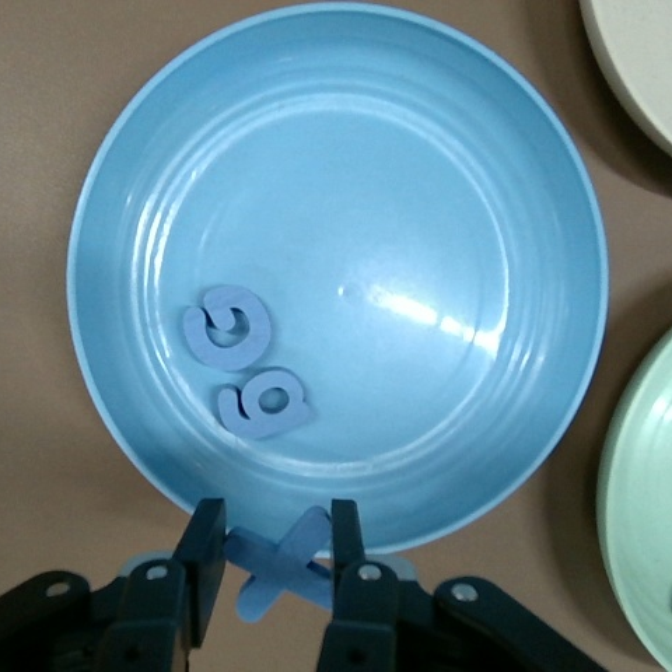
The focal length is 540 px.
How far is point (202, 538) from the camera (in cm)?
13.9
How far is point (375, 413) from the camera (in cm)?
22.2
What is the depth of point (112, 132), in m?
0.176
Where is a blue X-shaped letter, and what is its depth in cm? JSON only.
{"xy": [279, 562], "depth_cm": 14.7}
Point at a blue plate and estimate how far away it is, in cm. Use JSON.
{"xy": [420, 168], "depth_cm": 21.7}
